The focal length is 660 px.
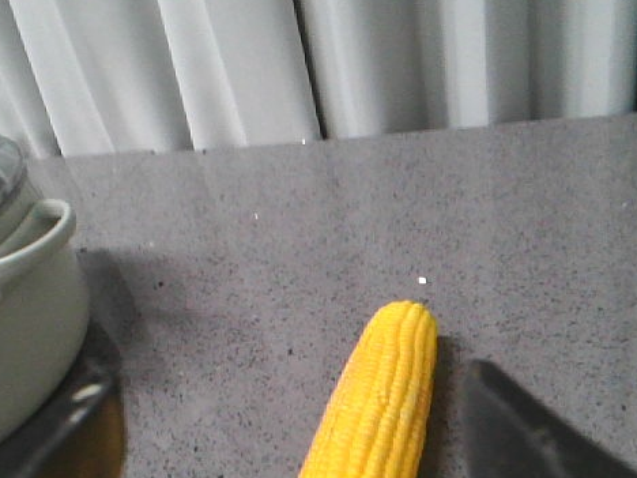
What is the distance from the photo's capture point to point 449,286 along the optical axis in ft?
1.50

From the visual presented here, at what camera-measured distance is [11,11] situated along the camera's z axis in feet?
2.37

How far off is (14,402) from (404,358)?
0.23m

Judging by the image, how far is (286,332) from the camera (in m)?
0.45

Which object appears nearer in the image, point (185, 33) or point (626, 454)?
point (626, 454)

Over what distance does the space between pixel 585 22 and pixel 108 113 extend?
500 millimetres

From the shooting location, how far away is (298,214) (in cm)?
57.7

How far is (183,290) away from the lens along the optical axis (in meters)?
0.51

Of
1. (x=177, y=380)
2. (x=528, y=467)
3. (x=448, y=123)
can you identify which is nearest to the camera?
(x=528, y=467)

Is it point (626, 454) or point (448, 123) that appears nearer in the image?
point (626, 454)

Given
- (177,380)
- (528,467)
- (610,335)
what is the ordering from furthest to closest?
(177,380) > (610,335) > (528,467)

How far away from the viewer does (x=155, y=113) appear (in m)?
0.74

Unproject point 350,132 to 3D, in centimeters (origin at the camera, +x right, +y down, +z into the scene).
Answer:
(3.4, -11.2, 70.3)

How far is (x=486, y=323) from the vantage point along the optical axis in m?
0.42

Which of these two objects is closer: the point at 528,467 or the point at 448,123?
the point at 528,467

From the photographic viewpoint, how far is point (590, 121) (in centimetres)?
61.9

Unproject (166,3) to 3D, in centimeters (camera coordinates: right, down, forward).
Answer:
(-15.1, -23.4, 65.5)

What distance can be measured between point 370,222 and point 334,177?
93 millimetres

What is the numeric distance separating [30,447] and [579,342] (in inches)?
14.25

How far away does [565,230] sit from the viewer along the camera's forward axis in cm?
48.7

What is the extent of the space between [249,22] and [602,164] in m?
0.34

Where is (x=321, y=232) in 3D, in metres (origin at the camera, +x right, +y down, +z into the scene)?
(0.003, -0.006, 0.546)

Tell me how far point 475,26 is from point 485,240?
22.9cm
